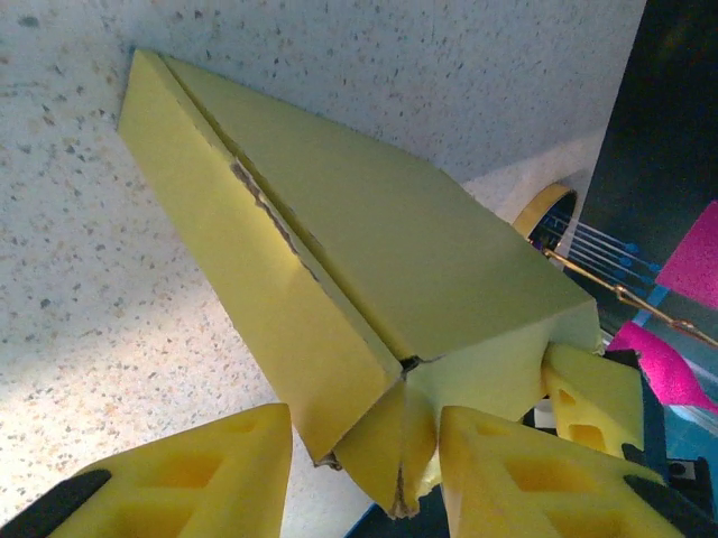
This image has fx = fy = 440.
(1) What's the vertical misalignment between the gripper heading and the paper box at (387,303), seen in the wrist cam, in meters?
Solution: Up 0.023 metres
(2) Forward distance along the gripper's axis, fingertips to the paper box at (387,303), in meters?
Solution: 0.014 metres
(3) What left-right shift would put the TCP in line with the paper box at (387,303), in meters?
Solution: Right 0.005 metres
